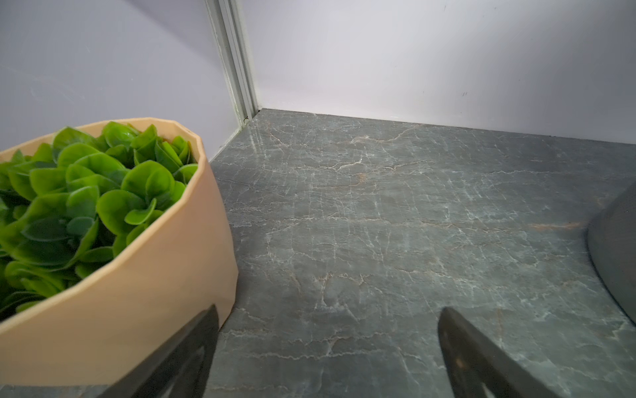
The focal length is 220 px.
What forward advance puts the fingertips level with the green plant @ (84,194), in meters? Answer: 0.035 m
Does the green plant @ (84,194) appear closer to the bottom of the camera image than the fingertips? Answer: no
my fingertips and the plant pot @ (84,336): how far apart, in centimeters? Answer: 9.1 cm
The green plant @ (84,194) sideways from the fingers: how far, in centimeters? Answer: left: 11.1 cm
